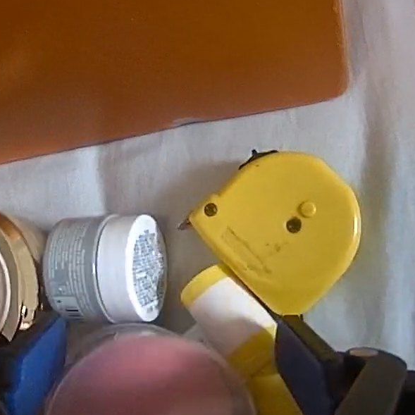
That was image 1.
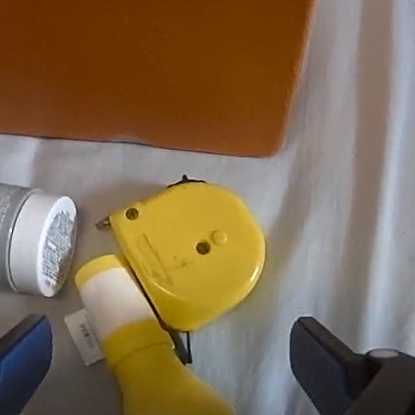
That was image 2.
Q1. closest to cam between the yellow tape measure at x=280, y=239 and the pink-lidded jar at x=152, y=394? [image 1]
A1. the pink-lidded jar

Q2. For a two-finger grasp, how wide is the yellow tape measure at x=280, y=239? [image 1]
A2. 4.9 cm

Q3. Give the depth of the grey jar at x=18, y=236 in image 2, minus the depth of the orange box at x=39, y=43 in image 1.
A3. 2.6 cm

